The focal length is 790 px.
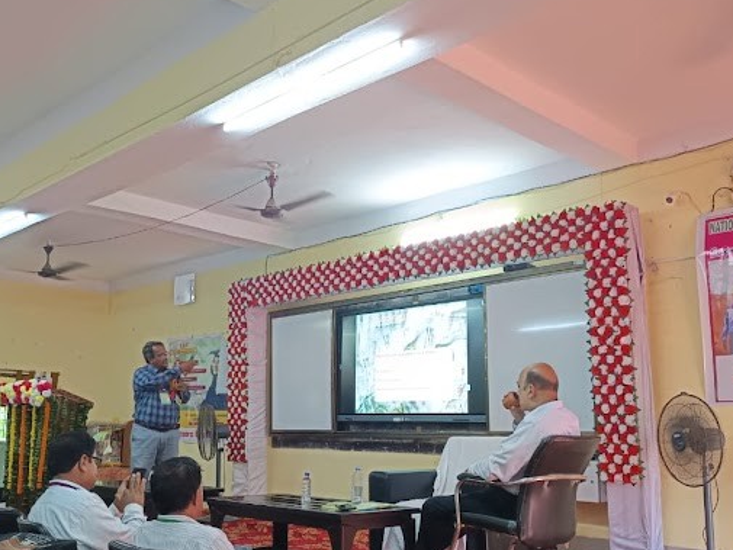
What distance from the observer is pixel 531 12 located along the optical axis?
161 inches

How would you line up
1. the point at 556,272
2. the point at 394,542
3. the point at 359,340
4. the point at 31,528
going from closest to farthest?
the point at 31,528, the point at 394,542, the point at 556,272, the point at 359,340

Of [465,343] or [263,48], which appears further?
[465,343]

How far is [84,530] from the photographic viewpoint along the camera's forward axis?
3.23 m

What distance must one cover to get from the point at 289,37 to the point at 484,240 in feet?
10.4

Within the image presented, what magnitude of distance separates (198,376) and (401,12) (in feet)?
22.4

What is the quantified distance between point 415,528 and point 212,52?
3.00 meters

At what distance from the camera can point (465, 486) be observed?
462 centimetres

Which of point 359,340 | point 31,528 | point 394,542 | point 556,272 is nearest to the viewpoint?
point 31,528

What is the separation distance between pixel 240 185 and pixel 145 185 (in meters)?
0.80

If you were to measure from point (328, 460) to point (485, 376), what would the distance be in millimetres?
2084

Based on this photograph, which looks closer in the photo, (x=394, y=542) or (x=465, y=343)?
(x=394, y=542)

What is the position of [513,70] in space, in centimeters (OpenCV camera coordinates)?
(84, -119, 473)

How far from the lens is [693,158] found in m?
5.65

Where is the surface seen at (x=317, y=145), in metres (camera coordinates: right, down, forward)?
(-0.37, -0.95, 5.87)

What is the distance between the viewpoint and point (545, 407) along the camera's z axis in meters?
4.42

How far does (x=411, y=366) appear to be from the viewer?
7208 mm

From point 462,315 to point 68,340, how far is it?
612 cm

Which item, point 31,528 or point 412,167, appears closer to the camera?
point 31,528

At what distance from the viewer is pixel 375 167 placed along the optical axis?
20.9 ft

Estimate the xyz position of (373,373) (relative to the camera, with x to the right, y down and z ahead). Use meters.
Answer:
(0.06, 0.94, 7.53)

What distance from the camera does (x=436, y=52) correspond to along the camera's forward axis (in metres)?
3.66

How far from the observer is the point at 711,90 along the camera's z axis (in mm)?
5078
